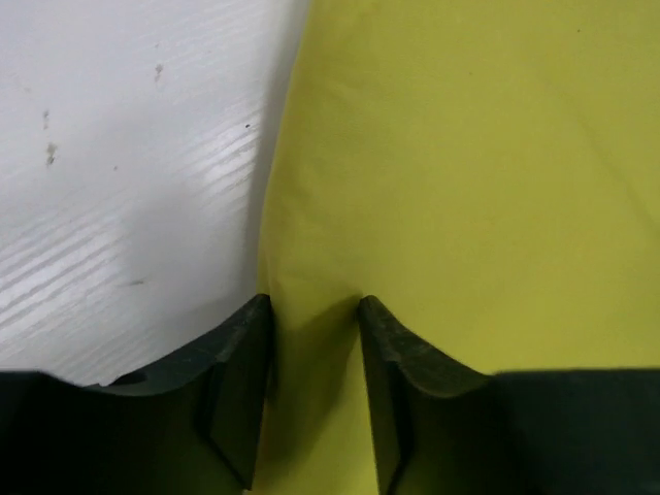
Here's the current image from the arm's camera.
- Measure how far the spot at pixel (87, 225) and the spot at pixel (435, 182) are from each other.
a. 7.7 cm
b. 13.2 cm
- b
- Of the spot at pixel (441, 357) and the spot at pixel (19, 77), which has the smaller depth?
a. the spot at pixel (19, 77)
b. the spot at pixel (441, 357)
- b
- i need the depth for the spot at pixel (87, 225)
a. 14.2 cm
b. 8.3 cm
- a
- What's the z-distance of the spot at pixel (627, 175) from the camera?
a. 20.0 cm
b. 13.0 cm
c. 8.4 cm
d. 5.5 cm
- a
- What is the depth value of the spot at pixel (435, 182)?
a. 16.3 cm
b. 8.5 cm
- a
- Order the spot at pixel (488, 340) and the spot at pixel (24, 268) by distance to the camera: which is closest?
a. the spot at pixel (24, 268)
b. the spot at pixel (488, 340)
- a
